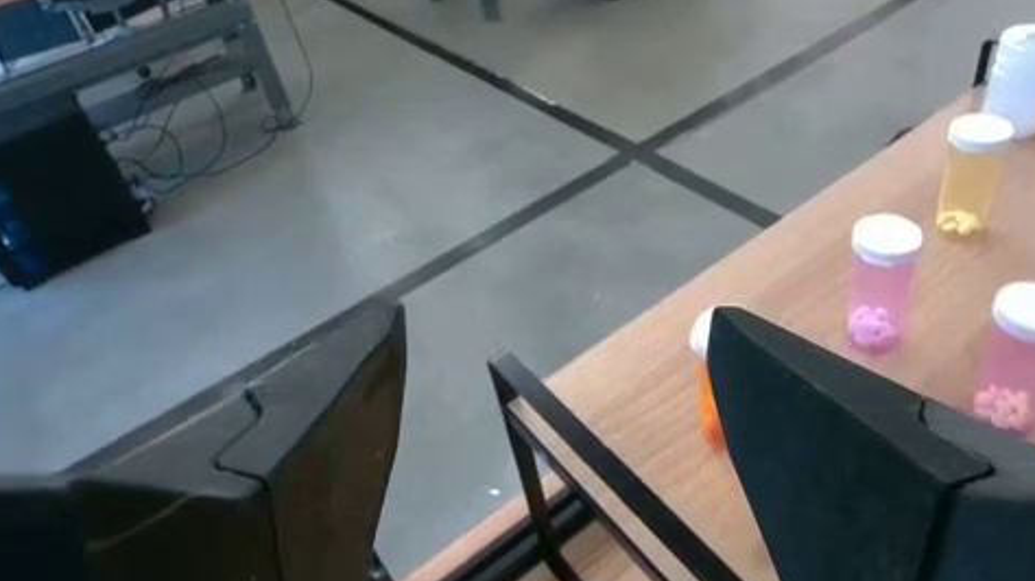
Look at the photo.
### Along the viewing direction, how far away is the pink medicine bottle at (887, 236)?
about 295 millimeters

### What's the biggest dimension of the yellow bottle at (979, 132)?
about 65 millimeters

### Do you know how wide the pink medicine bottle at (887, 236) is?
about 23 millimeters

